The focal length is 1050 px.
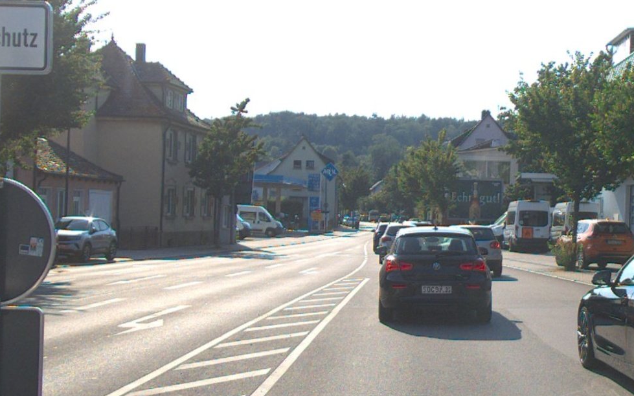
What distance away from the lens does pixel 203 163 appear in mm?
58040

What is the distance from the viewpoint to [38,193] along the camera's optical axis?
42708mm

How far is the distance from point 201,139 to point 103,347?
4972 centimetres

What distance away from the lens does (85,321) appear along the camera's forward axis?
660 inches

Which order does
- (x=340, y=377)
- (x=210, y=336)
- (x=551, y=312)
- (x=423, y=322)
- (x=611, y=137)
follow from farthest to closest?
(x=611, y=137) > (x=551, y=312) > (x=423, y=322) > (x=210, y=336) > (x=340, y=377)

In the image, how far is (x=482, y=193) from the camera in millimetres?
71178

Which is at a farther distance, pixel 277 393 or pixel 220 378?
pixel 220 378

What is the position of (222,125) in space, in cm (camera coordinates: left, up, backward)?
(523, 389, -5994)

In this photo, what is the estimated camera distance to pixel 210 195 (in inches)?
2379

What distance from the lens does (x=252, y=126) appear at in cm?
5865

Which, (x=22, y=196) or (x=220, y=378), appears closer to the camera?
(x=220, y=378)

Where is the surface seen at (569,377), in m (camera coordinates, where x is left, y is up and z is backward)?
(-2.57, -1.75, -10.44)

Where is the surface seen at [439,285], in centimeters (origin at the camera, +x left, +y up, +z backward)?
(-177, -121, -1502)

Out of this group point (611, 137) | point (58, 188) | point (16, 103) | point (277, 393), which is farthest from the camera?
point (58, 188)

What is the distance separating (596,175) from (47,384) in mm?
26141

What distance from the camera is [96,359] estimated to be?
12253mm

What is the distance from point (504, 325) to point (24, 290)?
42.4 ft

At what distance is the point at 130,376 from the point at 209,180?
46.0 m

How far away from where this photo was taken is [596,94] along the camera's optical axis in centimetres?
3164

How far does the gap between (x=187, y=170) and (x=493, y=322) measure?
45687 mm

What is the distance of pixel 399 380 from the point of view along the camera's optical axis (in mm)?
10284

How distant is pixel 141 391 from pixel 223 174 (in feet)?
158

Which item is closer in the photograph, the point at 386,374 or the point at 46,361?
the point at 386,374
